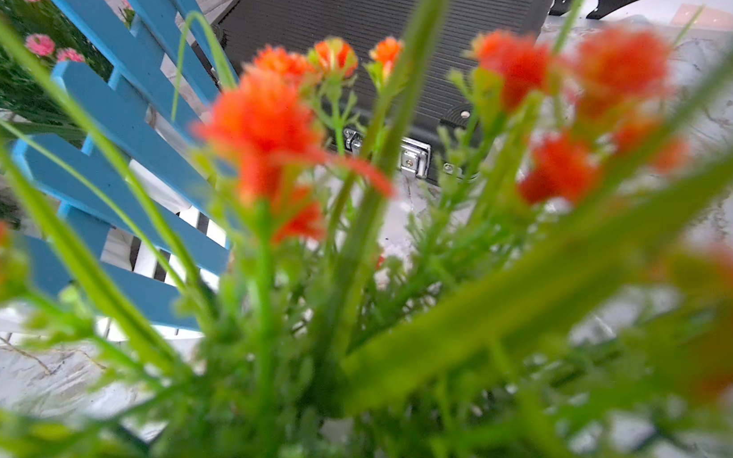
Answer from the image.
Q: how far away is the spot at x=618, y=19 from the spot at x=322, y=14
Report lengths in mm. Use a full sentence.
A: A straight line from the spot at x=322, y=14 to the spot at x=618, y=19 would be 327 mm long.
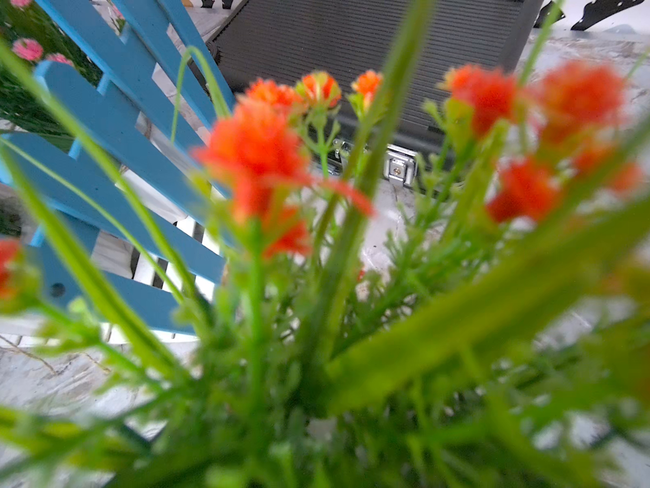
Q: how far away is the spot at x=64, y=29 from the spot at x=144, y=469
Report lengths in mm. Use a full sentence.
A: A straight line from the spot at x=144, y=469 to the spot at x=64, y=29 would be 172 mm long.
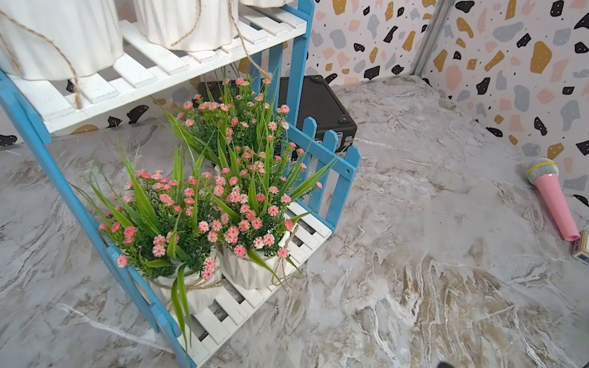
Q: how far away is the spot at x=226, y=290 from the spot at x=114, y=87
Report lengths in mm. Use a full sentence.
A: A straight line from the spot at x=114, y=87 to the spot at x=226, y=290 would be 260 mm long.
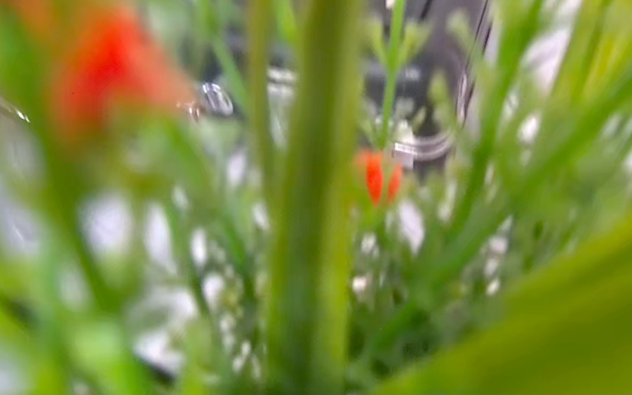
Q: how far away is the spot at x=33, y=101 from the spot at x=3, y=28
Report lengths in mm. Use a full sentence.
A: A straight line from the spot at x=3, y=28 to the spot at x=33, y=101 would be 6 mm long.
